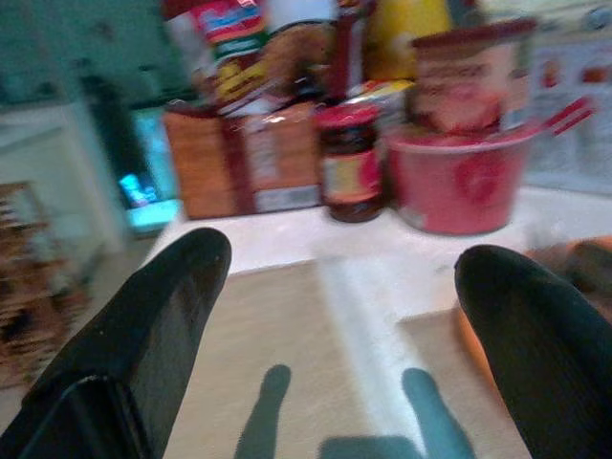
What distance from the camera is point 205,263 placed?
0.296 ft

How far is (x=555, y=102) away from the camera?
350mm

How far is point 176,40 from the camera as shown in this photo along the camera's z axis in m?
0.378

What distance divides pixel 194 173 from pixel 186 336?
1.175ft

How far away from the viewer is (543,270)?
81 mm

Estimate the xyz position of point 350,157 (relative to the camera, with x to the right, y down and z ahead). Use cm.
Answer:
(3.7, -6.5, 35.8)

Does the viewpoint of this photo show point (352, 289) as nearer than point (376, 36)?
Yes

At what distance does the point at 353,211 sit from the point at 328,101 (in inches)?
4.51

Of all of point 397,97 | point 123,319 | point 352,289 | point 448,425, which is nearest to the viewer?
point 123,319

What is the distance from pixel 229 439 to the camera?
18.7 centimetres

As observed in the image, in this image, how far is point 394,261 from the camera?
0.316m

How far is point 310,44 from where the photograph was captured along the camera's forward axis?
360 millimetres

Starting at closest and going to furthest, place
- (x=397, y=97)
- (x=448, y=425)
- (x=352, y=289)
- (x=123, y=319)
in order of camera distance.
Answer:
(x=123, y=319)
(x=448, y=425)
(x=352, y=289)
(x=397, y=97)

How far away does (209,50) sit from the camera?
1.209 ft

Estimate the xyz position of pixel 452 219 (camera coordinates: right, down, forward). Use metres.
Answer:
(0.122, -0.007, 0.331)

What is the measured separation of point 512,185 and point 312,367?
0.227 metres

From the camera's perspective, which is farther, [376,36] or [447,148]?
[376,36]

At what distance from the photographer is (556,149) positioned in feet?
1.210

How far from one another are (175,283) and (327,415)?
0.148 meters

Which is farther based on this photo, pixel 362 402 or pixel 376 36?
pixel 376 36

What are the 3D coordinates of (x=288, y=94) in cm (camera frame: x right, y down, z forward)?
(-2.2, -13.4, 38.8)

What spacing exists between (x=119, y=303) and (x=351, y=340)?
7.45 inches

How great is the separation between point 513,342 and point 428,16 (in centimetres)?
38.0
